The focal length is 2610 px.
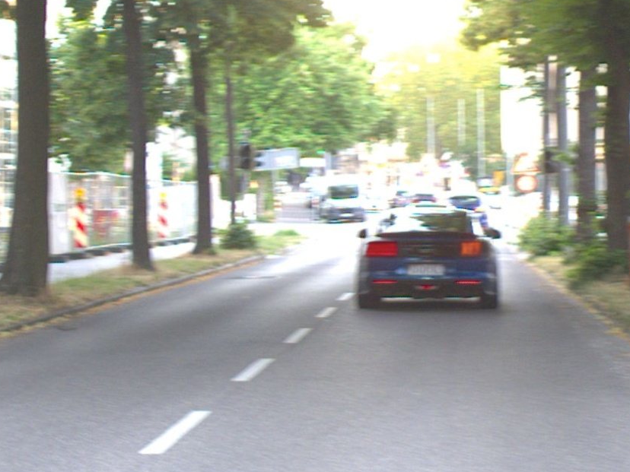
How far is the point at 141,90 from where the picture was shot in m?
59.2

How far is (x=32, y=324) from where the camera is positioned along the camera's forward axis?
31.2 m

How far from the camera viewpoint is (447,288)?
33602 millimetres

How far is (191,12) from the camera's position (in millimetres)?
58617

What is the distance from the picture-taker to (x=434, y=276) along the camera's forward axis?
33.5 m

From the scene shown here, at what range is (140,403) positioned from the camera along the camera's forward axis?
18.8 m

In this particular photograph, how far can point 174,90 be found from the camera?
59358mm
